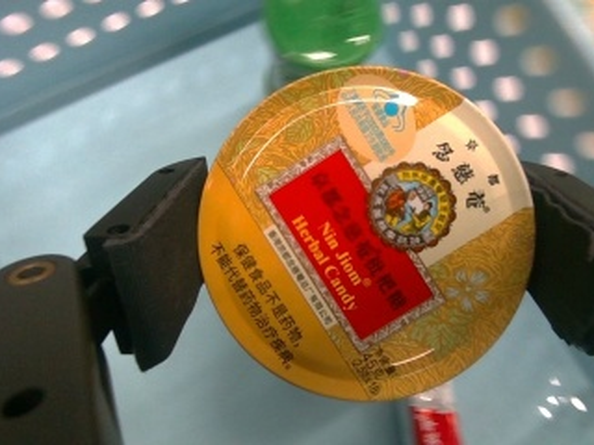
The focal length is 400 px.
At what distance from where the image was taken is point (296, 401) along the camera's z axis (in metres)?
0.159

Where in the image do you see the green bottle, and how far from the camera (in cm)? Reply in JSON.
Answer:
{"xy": [322, 30], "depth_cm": 12.8}

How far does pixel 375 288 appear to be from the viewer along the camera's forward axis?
75mm

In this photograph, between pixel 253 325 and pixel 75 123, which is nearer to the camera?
pixel 253 325

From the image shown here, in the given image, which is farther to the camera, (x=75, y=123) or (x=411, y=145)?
(x=75, y=123)

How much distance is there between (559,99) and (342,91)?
0.258 feet

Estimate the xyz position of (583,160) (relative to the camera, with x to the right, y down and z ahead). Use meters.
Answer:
(0.086, -0.019, 0.113)

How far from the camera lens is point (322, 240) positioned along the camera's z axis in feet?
0.249

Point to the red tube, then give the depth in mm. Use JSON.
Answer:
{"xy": [433, 423], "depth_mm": 137}

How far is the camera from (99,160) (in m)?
0.177

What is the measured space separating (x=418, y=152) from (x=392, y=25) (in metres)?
0.122

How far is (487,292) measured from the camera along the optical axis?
7.3 cm

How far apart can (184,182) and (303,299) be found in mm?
34

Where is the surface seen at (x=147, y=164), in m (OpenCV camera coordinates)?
(-0.063, -0.025, 0.177)

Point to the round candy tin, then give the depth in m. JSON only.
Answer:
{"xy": [364, 230], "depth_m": 0.075}

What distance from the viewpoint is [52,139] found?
0.180 m

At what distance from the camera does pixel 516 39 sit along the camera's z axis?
0.380ft

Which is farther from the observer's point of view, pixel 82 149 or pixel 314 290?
pixel 82 149

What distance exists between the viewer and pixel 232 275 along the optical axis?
7.9 centimetres

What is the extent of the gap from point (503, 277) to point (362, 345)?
0.030 m
